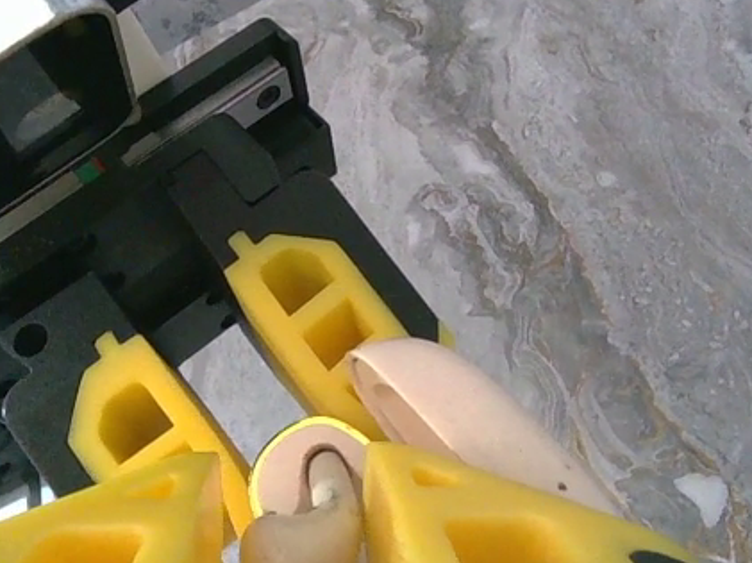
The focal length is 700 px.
If someone pokes the left side of the lid near column 465, row 413 from the camera's perspective, does it slide closer or farther with respect to the earbud near column 299, row 562?
farther

If I want to set a napkin beside the earbud near column 299, row 562 on the side facing the lid near column 465, row 413, which side of the earbud near column 299, row 562 is that in the image, left or right?
right

